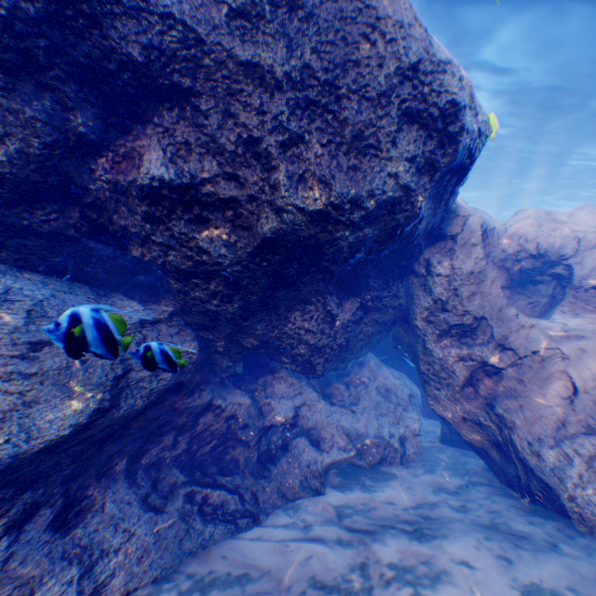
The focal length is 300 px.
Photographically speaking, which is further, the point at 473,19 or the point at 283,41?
the point at 473,19

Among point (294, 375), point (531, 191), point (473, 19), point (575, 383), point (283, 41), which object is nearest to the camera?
point (283, 41)

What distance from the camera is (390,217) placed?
3.88 metres

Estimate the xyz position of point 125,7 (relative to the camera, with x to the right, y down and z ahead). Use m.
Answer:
(-1.52, -2.55, 2.62)

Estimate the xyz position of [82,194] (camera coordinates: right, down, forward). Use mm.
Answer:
(-2333, -1124, 3225)

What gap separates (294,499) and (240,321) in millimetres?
3241

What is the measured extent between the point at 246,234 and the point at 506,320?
467cm

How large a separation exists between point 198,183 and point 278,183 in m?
0.86

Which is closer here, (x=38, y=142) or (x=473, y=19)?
(x=38, y=142)

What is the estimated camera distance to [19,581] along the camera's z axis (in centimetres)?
286

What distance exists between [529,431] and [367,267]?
3.51m

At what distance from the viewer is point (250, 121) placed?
10.5 ft

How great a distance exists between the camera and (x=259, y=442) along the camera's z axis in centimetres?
588

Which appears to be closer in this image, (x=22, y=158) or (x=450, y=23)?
(x=22, y=158)

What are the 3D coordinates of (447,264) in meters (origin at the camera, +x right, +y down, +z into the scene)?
(2.64, -0.58, 5.26)

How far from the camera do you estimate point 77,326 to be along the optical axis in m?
2.53

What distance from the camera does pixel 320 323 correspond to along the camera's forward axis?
5.10 metres

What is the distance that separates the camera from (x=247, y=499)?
4773mm

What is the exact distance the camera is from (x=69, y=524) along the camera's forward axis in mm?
3312

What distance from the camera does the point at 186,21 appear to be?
9.32 feet

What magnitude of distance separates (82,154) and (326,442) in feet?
19.6

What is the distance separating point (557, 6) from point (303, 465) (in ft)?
46.6

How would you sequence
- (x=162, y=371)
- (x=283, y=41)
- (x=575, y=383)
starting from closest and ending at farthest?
(x=283, y=41) → (x=162, y=371) → (x=575, y=383)
